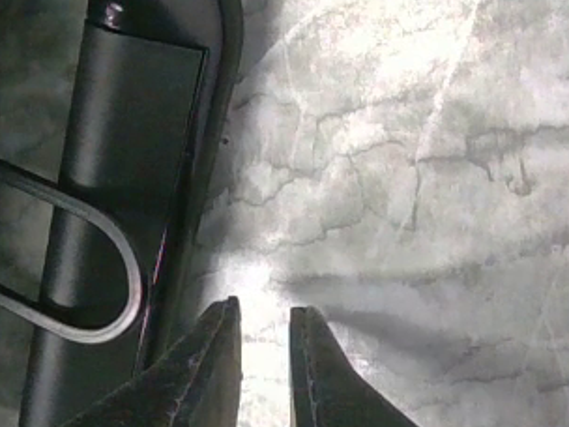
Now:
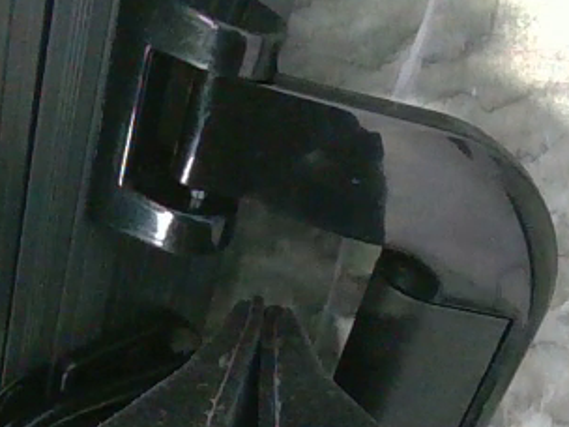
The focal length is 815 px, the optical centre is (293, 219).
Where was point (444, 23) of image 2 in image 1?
out of view
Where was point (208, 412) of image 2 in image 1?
on the gripper
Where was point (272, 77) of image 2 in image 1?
out of view
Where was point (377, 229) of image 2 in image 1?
out of view
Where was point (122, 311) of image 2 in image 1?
out of view
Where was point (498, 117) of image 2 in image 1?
out of view
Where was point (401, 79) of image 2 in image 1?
out of view
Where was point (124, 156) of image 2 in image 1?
out of view
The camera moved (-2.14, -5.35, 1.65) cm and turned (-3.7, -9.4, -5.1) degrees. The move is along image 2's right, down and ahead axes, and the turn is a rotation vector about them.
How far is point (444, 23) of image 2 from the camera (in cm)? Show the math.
In image 1: out of view, so can't triangulate
Estimated depth ≈ 13.3 cm
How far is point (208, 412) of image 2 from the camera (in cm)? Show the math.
In image 1: it moves with the camera, so can't triangulate
Estimated depth ≈ 9.3 cm
